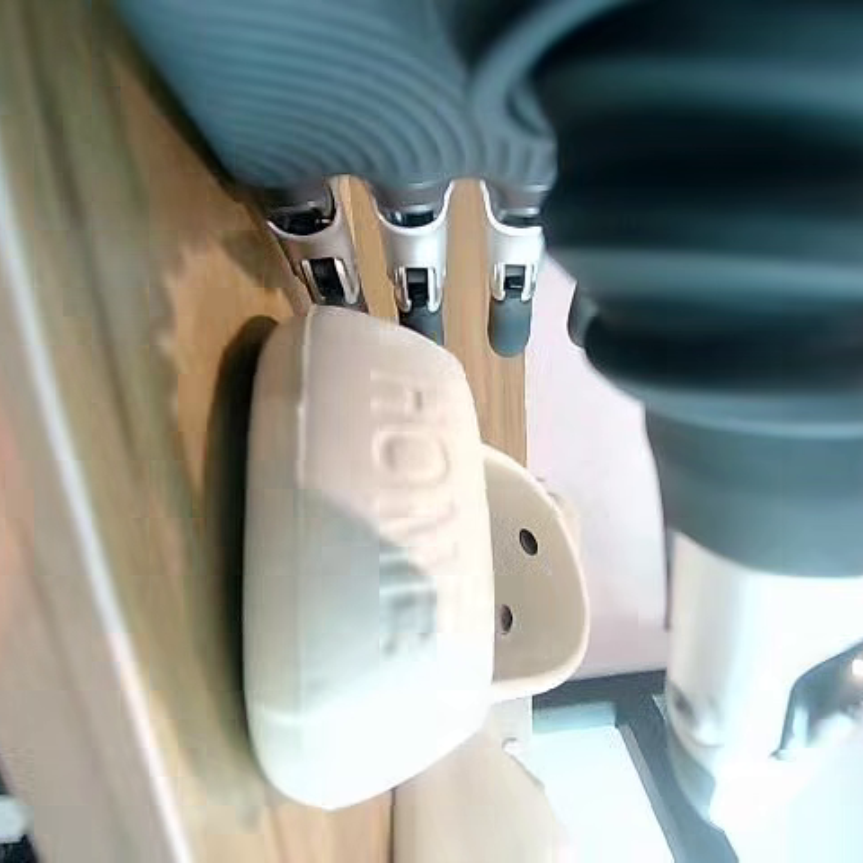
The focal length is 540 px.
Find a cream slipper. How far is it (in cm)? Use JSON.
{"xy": [367, 592], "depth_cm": 7.2}
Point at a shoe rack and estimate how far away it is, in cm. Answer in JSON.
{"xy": [60, 396], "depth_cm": 5.3}
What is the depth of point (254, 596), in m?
0.072
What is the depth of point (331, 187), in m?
0.099
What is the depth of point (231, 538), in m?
0.077
